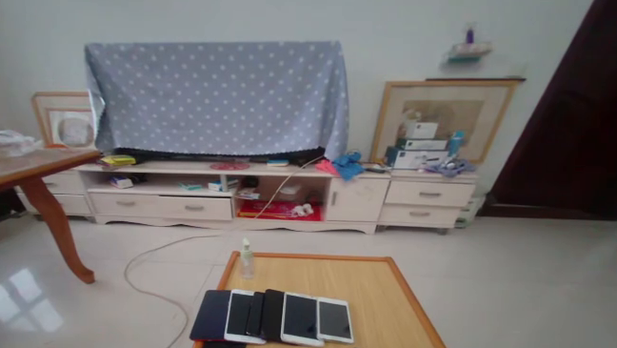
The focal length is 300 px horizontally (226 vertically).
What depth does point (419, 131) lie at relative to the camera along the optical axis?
1946 mm

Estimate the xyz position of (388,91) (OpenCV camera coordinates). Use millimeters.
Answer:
(432, -574, 2036)

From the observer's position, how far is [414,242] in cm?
196.3

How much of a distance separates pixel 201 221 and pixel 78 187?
2.812 feet

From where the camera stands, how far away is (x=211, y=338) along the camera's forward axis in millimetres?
429

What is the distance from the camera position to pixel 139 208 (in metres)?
1.83

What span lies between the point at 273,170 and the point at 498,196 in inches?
61.49

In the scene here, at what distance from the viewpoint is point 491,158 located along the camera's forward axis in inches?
85.57

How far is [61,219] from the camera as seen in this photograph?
1070 millimetres

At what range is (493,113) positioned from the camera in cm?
208.7

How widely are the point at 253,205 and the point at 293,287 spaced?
153.5 centimetres

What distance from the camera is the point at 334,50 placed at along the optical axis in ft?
5.66

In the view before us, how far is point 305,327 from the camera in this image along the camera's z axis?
47.8 cm

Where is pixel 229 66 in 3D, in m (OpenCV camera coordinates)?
(-0.413, -0.680, 1.727)

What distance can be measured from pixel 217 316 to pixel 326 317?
209 millimetres

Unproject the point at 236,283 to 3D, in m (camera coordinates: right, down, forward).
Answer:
(-0.162, 0.327, 0.618)

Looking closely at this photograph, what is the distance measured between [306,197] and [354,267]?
132.7 centimetres
